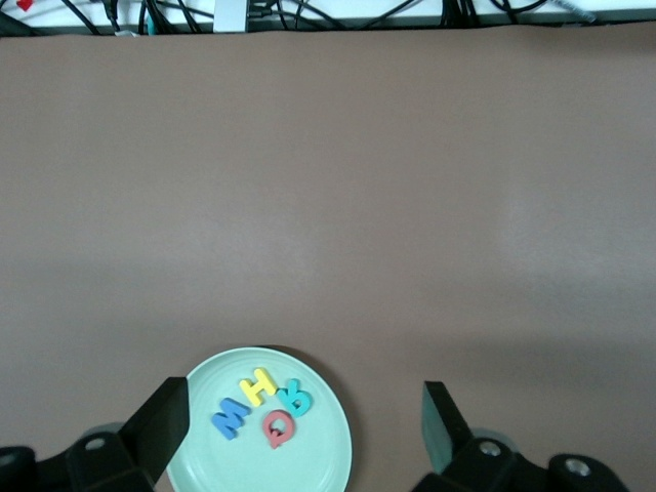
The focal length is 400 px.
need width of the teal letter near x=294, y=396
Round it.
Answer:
Something like 3 cm.
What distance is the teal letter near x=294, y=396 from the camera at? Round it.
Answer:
42 cm, roughly.
